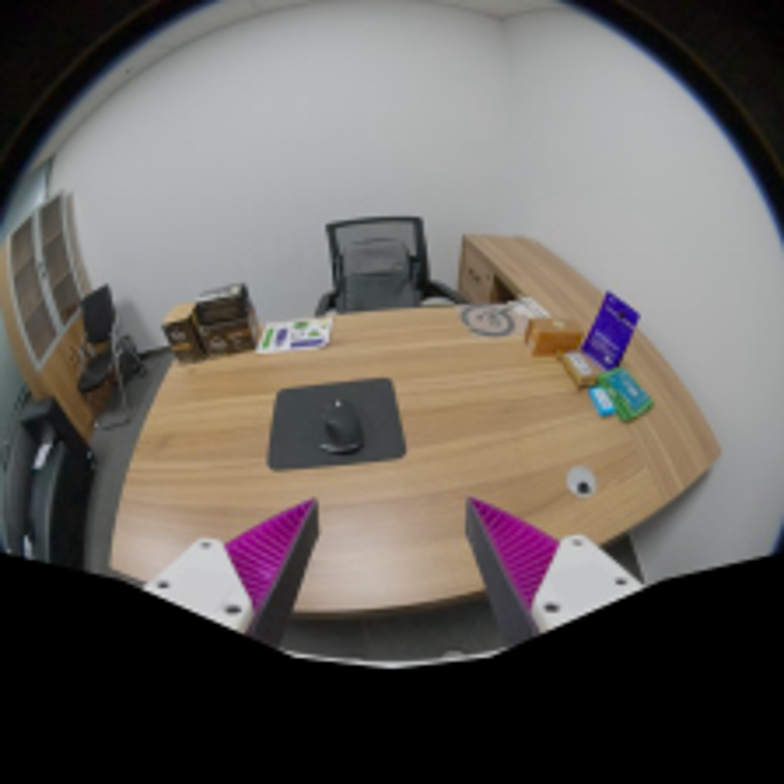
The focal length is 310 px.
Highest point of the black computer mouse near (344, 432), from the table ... 0.045 meters
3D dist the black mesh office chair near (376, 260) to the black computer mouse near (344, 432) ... 0.841 meters
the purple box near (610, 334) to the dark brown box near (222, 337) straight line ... 1.030 meters
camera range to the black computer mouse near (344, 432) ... 0.540 meters
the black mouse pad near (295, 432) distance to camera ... 0.572 meters
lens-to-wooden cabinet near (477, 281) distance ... 1.374 meters
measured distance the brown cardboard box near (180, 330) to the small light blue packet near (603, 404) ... 1.061 meters
